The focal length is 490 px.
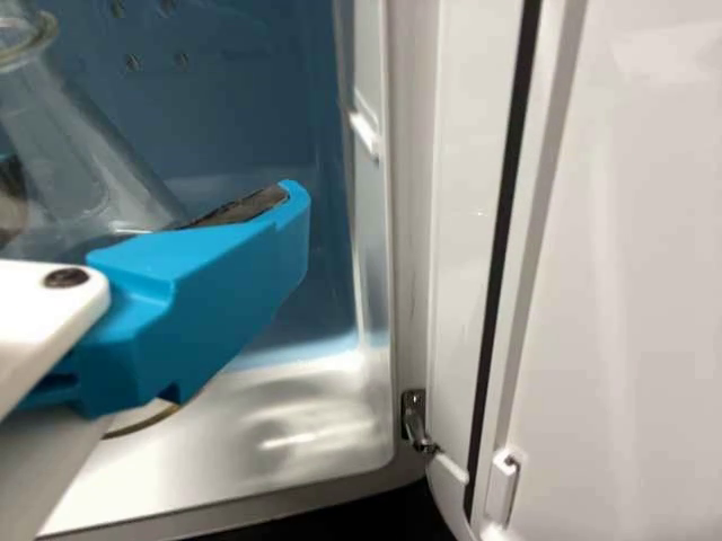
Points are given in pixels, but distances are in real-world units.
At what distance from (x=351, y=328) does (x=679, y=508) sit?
0.20 m

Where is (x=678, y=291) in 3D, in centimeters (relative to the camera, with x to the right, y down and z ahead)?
(7.0, 0.4, 10.7)

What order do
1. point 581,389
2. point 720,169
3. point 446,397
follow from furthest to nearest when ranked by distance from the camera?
point 446,397 → point 581,389 → point 720,169

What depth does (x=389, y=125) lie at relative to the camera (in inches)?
5.98

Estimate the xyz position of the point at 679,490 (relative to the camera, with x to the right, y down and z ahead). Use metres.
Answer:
(0.082, 0.056, 0.126)

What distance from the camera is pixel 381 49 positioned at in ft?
0.47

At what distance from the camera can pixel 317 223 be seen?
1.222 ft

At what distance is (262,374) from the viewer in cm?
29.2

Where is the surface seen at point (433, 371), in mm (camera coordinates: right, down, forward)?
(31, 40, 196)

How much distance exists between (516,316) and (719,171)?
6.5cm

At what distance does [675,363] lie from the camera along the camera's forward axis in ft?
0.38

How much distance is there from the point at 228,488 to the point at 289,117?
0.745 feet

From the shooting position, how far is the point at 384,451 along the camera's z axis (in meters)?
0.24

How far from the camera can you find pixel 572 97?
0.365 feet

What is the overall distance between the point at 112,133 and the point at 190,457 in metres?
0.21

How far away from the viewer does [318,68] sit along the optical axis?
0.31 m

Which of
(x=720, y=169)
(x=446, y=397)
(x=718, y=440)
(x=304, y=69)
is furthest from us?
(x=304, y=69)

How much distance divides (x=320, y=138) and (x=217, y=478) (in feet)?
0.72

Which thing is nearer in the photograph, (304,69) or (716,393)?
(716,393)

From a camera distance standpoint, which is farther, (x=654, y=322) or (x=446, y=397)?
(x=446, y=397)

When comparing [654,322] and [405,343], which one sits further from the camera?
[405,343]

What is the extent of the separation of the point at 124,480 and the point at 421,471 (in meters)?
0.15

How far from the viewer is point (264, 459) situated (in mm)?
248
